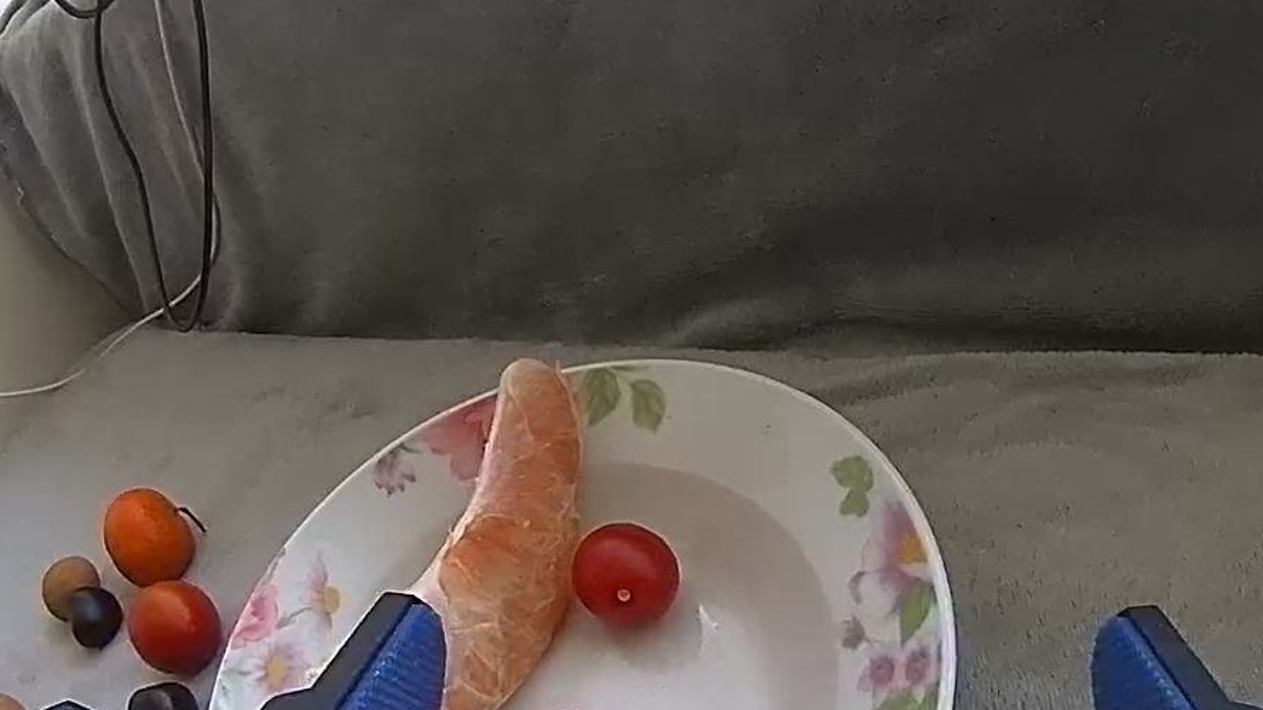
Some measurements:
Q: Is the 1.6 inches opening of the gripper too small for the small red tomato at pixel (626,573)?
A: no
Q: In the image, is the small red tomato at pixel (626,573) down or up with respect to the white patterned plate at pixel (793,695)?
A: up
